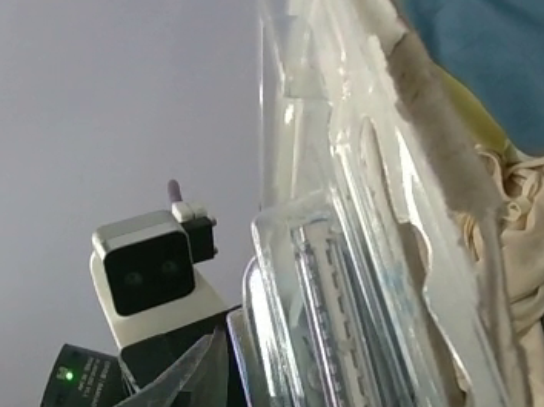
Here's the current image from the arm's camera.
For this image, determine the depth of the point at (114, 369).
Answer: 14.0 in.
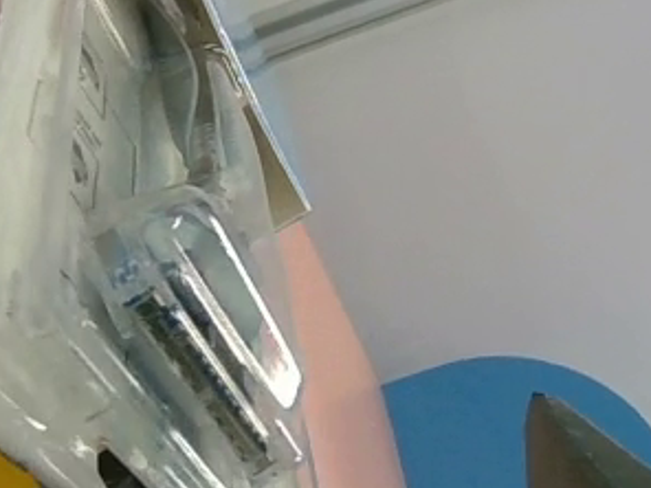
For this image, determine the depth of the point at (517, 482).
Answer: 17.3 in.
